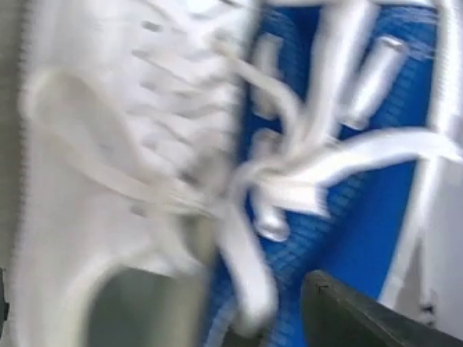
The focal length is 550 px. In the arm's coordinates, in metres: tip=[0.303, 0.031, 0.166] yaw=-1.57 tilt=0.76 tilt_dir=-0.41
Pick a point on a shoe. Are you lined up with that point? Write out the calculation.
Shoe: pixel (144, 9)
Spot straight below the gripper: (92, 233)
Gap right in the image ~ 0.029 m
Gap up in the image ~ 0.087 m
Image right, in the arm's axes = (cos(yaw), sin(yaw)) = (cos(-1.57), sin(-1.57)) = (0.001, -1.000)
Image up, in the arm's axes = (-sin(yaw), cos(yaw)) = (1.000, 0.001)
Move = gap right * image right + gap up * image up = 0.029 * (0.001, -1.000) + 0.087 * (1.000, 0.001) = (0.087, -0.029) m
Target = tip + move = (0.303, 0.031) + (0.087, -0.029) = (0.390, 0.002) m
Length of the move = sqrt(0.087**2 + (-0.029)**2) = 0.092 m
Lined up (within 0.02 m)? 0.092 >= 0.02, so no
